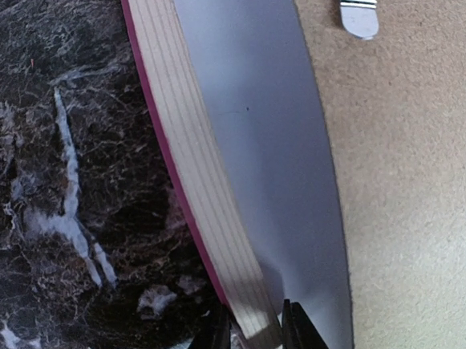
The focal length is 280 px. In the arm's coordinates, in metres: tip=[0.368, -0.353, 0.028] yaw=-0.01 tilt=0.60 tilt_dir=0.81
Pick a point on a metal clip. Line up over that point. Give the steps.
Metal clip: at (358, 3)
Where the gripper would land: (245, 304)
Offset right in the picture ≈ 0.054 m
Offset up in the picture ≈ 0.133 m
Picture right, in the arm's axes = (cos(yaw), sin(yaw)) = (cos(-0.01), sin(-0.01)) = (1.000, -0.010)
Picture up, in the arm's axes = (-sin(yaw), cos(yaw)) = (0.010, 1.000)
Move = offset right × picture right + offset up × picture up = 0.054 × (1.000, -0.010) + 0.133 × (0.010, 1.000) = (0.055, 0.132) m
Target = tip + move = (0.368, -0.353) + (0.055, 0.132) = (0.423, -0.221) m
Distance to move = √(0.055² + 0.132²) = 0.143 m
Lined up already (within 0.02 m)? 0.143 ≥ 0.02, so no
